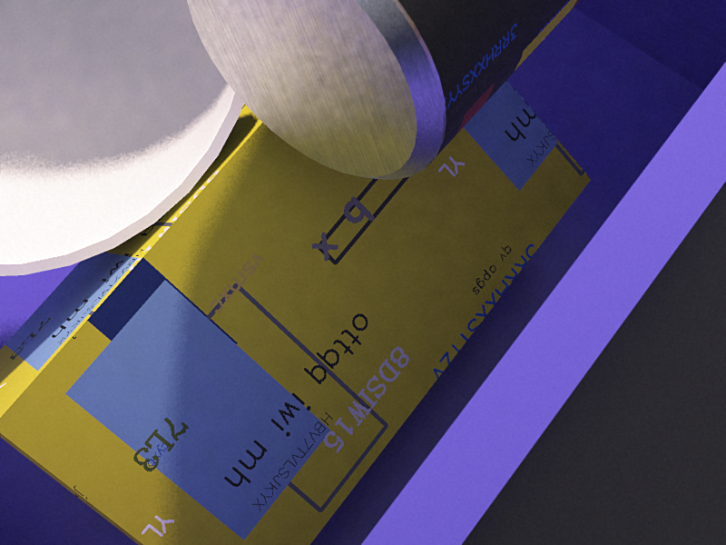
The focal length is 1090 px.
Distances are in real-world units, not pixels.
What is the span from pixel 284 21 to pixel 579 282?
0.280ft

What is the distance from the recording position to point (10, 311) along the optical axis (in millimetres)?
377

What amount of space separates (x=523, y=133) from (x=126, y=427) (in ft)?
0.466

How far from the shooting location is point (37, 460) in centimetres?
26.8

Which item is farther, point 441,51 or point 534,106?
point 534,106

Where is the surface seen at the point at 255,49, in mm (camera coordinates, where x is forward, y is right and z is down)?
(250, -25, -51)

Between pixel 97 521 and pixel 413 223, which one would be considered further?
pixel 97 521

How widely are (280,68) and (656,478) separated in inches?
7.73

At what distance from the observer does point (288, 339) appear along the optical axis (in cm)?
29.5

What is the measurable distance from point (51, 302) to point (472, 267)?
0.404 feet

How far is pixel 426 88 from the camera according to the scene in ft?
0.730

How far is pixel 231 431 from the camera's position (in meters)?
0.289

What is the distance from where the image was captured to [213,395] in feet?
0.940

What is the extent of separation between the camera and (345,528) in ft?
1.155

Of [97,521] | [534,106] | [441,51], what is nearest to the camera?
[441,51]

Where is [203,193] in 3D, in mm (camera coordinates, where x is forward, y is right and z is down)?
(282, -41, -20)

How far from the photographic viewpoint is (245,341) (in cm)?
29.0

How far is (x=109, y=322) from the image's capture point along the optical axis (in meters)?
0.274

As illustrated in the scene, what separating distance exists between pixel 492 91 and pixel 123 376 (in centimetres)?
11.6

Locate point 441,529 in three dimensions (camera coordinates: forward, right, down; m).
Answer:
(0.188, 0.014, 0.044)

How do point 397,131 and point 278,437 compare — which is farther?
point 278,437

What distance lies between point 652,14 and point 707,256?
0.087m

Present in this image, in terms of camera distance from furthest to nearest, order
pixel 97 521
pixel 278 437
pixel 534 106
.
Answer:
1. pixel 534 106
2. pixel 97 521
3. pixel 278 437
